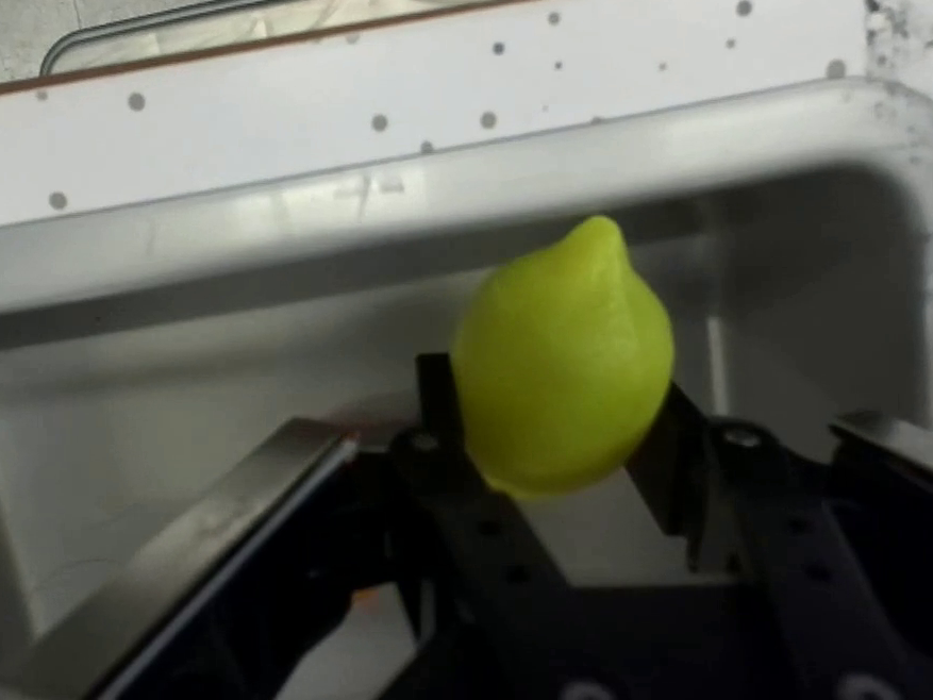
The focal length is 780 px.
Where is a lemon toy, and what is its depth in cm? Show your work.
Location: (567, 331)
Edges: (503, 266), (615, 469)
Apparent size = √((615 - 503)² + (469 - 266)²) = 232 px
Actual size ≈ 4.3 cm
Distance = focal length × actual size / apparent size = 780 × 4.3 / 232 = 14.5 cm
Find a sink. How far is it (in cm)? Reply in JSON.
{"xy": [327, 216], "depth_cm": 14.4}
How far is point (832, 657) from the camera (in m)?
0.073
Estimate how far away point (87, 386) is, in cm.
20.5
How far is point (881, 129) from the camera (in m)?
0.124
